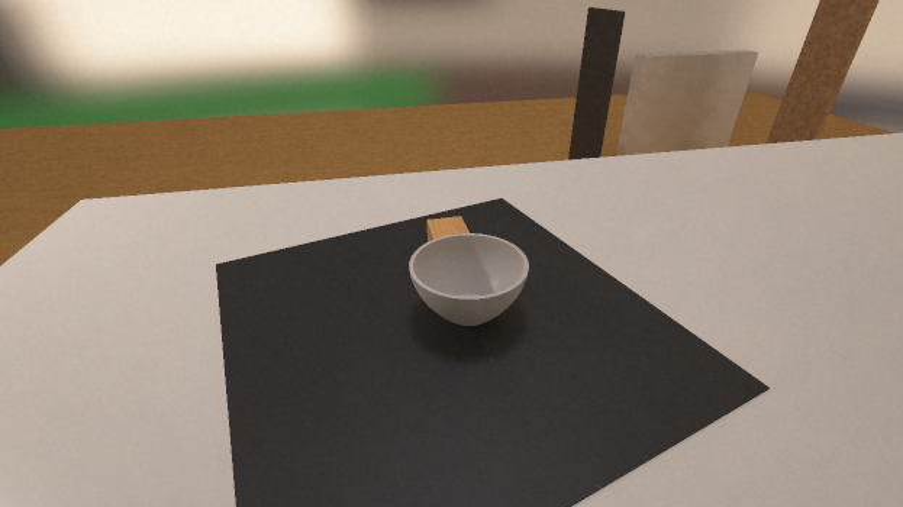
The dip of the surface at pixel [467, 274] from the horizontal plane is 54°.
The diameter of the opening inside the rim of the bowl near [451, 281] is 10 centimeters.
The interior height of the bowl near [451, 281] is 5 centimeters.
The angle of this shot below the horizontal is 32°.
